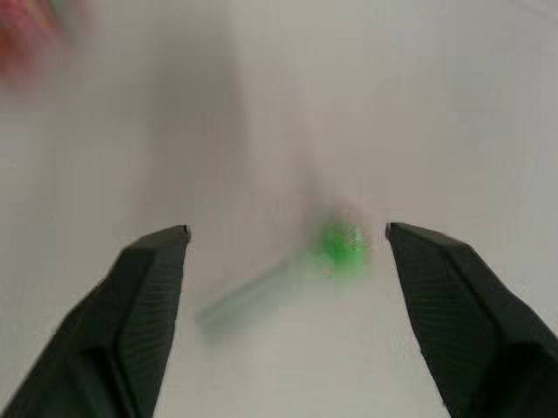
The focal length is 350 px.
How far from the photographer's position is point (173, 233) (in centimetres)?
9.1

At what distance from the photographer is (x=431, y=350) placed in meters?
0.075

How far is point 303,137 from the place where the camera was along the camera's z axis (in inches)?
7.06

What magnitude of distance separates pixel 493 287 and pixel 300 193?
0.109m

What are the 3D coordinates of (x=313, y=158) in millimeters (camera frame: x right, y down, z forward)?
(21, -26, 174)

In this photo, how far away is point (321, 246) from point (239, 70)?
0.359 feet

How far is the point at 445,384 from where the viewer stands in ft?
0.229

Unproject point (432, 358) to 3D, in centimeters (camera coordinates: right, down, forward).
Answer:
(3.5, 3.3, 7.5)

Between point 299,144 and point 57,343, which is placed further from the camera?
point 299,144

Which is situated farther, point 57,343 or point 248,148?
point 248,148

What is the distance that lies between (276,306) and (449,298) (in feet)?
0.270

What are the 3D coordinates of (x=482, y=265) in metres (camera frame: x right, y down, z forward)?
(0.043, 0.012, 0.069)

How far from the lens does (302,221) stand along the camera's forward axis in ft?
0.524

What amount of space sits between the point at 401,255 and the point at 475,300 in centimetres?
3.2

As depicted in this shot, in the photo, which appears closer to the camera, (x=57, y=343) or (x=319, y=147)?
(x=57, y=343)

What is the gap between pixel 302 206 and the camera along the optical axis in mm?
163

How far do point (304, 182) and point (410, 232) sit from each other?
8.5cm

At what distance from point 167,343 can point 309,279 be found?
77 mm

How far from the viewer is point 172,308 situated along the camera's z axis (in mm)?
83

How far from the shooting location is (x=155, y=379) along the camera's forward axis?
0.236 feet

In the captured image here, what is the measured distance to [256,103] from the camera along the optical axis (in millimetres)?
185
